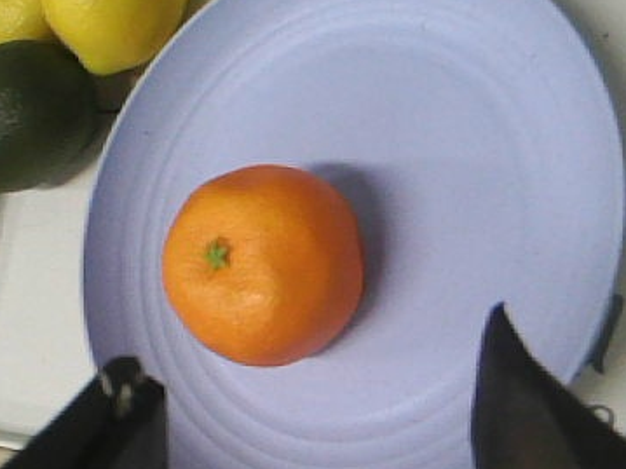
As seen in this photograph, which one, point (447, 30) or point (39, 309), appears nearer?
point (447, 30)

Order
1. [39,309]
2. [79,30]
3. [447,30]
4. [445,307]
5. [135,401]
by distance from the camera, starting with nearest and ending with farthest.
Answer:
[135,401] → [445,307] → [447,30] → [79,30] → [39,309]

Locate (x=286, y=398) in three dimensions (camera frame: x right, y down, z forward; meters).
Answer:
(-0.010, 0.063, 0.335)

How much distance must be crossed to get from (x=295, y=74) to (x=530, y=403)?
0.949 ft

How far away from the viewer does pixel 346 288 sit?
29.3 cm

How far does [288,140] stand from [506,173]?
97mm

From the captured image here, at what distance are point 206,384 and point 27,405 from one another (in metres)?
0.101

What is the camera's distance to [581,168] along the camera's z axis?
296mm

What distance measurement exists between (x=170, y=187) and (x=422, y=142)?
0.400 feet

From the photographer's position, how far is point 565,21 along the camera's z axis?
0.933ft

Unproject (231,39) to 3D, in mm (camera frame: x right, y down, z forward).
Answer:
(-36, -86, 372)

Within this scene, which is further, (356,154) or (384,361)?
(356,154)

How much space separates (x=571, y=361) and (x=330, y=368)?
0.321ft

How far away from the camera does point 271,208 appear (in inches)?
11.17

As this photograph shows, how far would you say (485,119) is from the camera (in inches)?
12.66

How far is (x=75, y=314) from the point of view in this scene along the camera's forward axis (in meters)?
0.399

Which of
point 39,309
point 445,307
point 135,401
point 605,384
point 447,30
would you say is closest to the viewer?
point 135,401

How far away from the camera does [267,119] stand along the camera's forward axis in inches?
14.63

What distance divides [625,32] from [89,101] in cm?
23.5

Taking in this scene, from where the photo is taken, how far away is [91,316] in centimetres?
35.5

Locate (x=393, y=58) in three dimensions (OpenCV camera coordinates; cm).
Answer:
(3.3, -7.2, 34.7)

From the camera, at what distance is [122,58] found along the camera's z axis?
15.14 inches
